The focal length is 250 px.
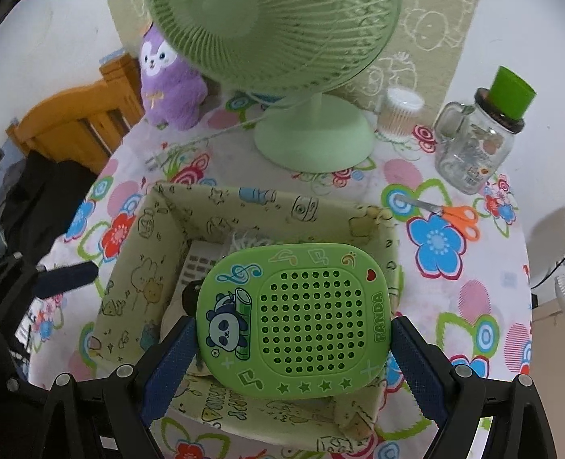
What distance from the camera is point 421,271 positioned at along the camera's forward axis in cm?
23.5

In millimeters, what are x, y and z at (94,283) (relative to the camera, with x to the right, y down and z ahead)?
(-250, 64, 252)

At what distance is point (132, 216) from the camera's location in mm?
297

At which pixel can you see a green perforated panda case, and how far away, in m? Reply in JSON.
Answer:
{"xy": [296, 318], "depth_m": 0.106}

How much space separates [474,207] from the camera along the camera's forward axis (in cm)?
27.1

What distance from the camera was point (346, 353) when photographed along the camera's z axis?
9.8 cm

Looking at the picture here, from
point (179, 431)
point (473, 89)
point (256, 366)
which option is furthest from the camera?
point (473, 89)

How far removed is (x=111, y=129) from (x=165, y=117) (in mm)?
299

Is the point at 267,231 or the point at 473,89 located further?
the point at 473,89

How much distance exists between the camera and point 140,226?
0.17 m

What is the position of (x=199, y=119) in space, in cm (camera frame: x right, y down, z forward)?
(-14.6, -19.4, 38.7)

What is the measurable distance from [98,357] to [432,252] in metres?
0.33

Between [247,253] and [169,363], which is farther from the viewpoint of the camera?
[247,253]

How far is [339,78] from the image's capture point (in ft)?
0.58

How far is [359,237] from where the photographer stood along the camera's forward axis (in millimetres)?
179

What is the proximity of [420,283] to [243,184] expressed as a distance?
0.776ft

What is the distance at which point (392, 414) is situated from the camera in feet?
0.55

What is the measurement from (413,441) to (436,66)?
1.586 ft
